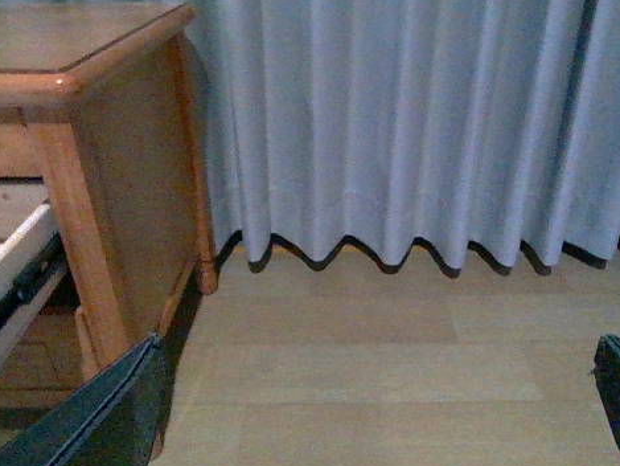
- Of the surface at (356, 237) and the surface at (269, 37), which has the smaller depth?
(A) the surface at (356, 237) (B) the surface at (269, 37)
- B
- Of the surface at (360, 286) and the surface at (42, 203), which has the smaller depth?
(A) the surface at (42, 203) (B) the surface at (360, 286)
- A
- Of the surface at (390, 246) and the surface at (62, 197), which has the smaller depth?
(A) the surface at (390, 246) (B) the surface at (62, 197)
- B
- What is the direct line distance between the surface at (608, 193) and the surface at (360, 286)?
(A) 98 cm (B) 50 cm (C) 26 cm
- B
